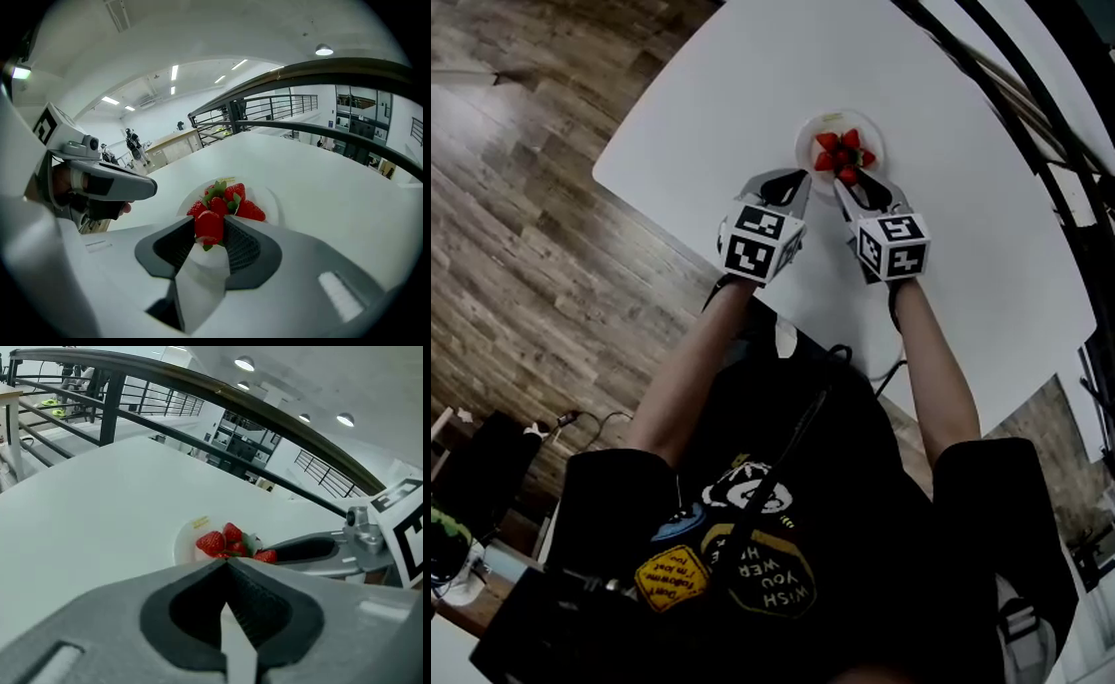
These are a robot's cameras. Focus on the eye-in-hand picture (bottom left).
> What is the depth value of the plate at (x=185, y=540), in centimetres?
Approximately 20.0 centimetres.
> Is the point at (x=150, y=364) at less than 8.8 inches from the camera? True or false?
false
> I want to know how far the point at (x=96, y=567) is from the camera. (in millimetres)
145 millimetres, roughly.
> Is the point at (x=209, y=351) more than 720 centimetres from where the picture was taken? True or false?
false
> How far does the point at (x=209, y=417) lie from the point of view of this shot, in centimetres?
Its depth is about 668.6 centimetres.
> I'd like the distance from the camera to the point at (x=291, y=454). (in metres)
About 7.217 metres from the camera.
